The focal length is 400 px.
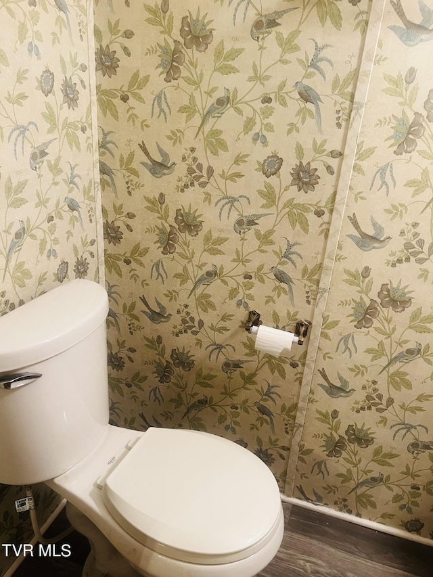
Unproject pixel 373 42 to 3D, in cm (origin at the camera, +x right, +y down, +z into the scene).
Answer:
(35, -55, 88)

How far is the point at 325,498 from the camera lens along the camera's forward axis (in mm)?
1354

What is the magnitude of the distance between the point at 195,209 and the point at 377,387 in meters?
0.74

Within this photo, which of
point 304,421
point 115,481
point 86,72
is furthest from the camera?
point 304,421

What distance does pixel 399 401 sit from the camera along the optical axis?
1147mm

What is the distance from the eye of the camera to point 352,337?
3.70ft

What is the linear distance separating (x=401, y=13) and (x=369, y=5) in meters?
0.07

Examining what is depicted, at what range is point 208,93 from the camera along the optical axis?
1017mm

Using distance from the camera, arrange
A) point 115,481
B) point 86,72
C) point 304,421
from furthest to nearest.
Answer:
1. point 304,421
2. point 86,72
3. point 115,481

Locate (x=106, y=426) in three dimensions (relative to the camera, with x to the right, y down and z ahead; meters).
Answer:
(-0.30, 0.38, 1.09)

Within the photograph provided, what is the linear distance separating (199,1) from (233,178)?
422mm

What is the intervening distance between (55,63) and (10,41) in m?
0.15

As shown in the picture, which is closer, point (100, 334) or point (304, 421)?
point (100, 334)

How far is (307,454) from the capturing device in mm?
1309

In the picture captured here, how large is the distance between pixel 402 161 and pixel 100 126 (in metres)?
0.82

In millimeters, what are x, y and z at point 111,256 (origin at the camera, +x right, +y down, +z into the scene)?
(-340, -103, 1276)

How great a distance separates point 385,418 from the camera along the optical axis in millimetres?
1176

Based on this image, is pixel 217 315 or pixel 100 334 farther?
pixel 217 315

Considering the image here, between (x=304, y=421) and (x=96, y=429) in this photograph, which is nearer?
(x=96, y=429)

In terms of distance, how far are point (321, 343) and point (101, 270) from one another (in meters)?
0.73

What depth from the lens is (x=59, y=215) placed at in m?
1.05

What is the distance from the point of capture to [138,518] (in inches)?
32.8

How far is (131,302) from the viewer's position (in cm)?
131
